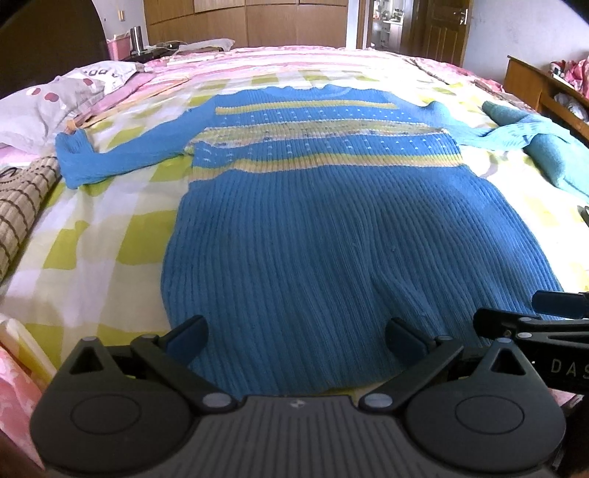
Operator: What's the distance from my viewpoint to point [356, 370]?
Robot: 0.137 meters from the camera.
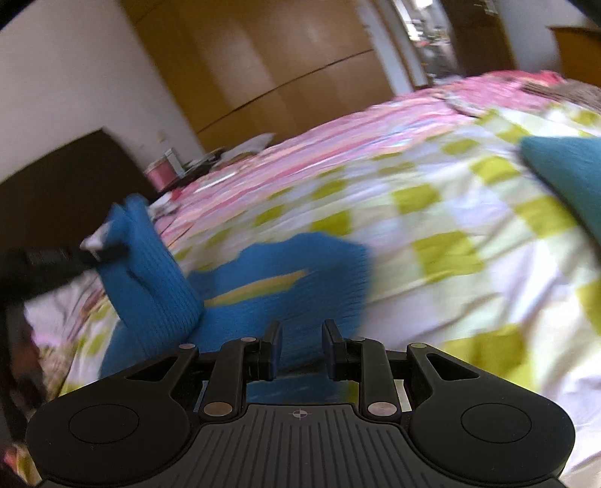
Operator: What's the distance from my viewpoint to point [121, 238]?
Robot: 0.239 meters from the camera.
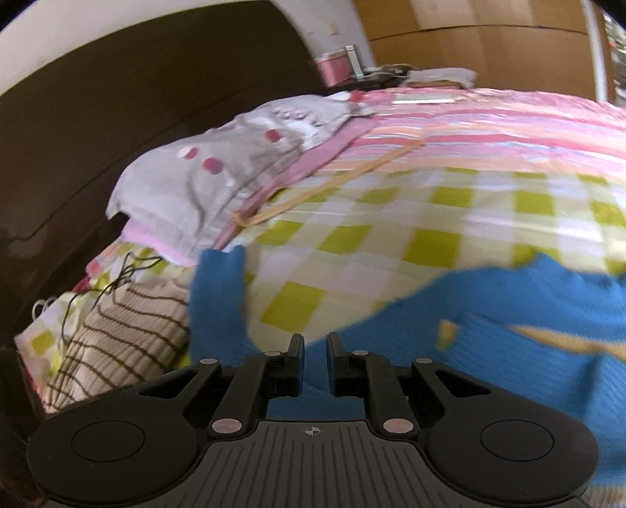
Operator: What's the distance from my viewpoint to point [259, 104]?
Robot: 0.936 meters from the camera.
